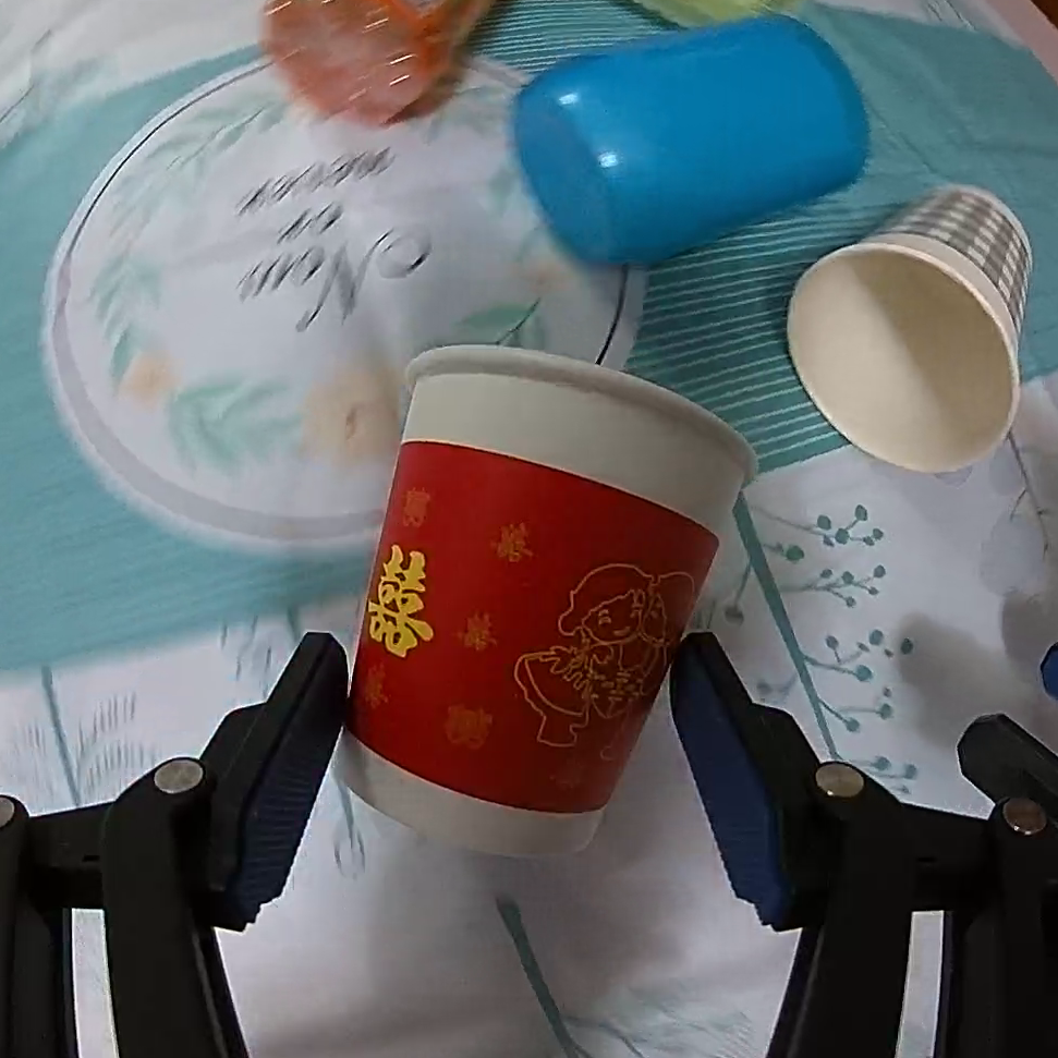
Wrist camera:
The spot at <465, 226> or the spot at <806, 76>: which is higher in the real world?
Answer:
The spot at <806, 76>
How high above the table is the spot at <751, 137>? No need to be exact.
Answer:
~5 cm
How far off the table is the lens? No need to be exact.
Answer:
~17 cm
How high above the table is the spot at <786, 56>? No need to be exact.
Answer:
~6 cm
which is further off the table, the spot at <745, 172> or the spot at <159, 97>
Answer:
The spot at <745, 172>
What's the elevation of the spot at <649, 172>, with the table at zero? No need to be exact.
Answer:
~4 cm
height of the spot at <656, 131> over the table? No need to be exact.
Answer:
~5 cm
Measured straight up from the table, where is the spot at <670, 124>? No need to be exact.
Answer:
~5 cm
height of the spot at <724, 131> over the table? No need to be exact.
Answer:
~5 cm
